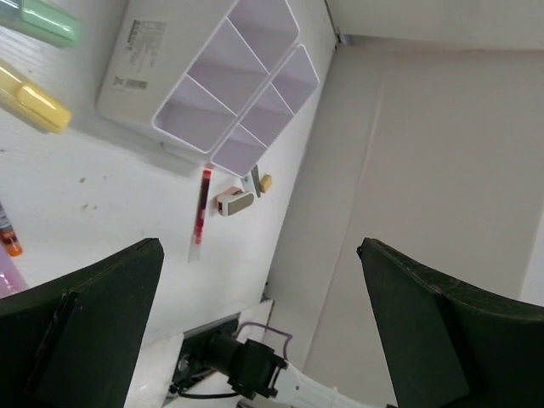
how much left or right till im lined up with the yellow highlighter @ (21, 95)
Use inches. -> 6.8 inches left
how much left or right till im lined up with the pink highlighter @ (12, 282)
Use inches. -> 8.1 inches left
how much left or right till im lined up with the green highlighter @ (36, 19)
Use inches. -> 6.2 inches left
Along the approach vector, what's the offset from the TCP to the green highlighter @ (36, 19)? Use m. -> 0.165 meters
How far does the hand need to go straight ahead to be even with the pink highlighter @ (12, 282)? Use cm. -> 4.0 centimeters
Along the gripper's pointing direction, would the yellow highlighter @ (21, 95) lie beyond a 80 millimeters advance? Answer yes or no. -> Yes
